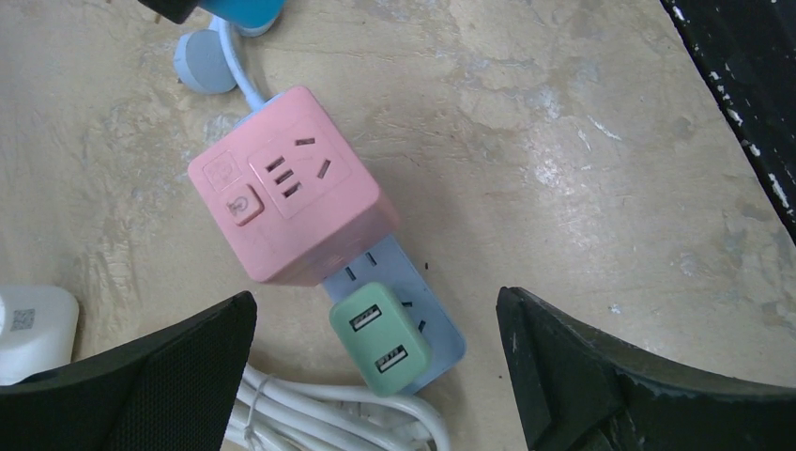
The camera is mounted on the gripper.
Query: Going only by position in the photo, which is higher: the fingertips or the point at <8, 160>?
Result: The point at <8, 160>.
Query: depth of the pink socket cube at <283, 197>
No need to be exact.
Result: ~0.15 m.
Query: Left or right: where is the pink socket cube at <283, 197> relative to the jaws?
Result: Left.
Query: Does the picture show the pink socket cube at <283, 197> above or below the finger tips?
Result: Above.
